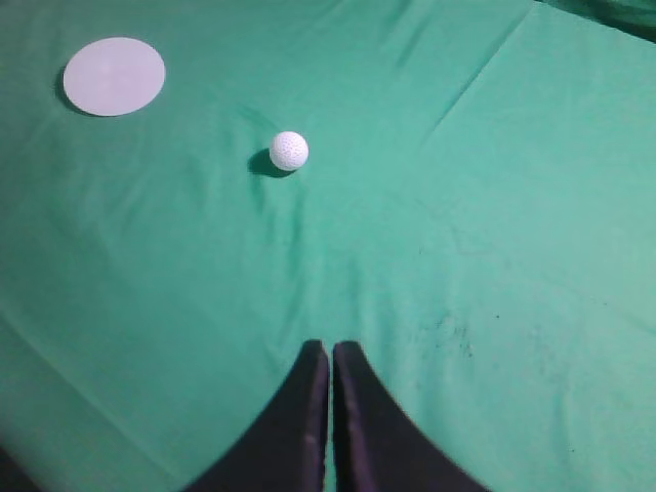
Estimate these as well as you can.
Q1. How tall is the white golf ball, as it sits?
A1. ~3.7cm

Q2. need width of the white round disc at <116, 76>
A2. ~12.4cm

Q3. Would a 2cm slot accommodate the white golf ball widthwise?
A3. nope

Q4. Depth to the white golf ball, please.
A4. ~50.9cm

